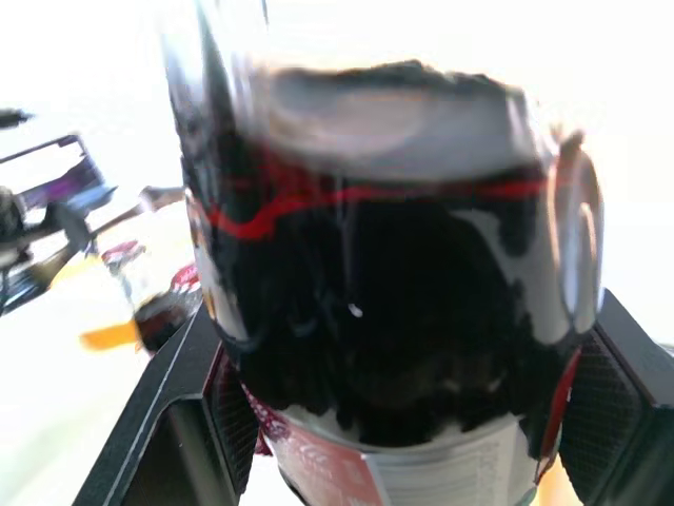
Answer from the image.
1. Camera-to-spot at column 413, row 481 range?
I'd say 2.2 inches.
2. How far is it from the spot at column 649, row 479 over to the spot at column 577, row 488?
About 0.4 inches, straight-line.
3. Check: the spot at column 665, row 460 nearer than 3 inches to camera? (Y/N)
Y
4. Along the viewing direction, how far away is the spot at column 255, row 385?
Maybe 2.3 inches.
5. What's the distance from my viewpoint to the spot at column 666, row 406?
Roughly 2.1 inches.
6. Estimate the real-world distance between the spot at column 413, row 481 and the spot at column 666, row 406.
1.3 inches
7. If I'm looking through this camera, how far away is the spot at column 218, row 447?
Close to 2.4 inches.
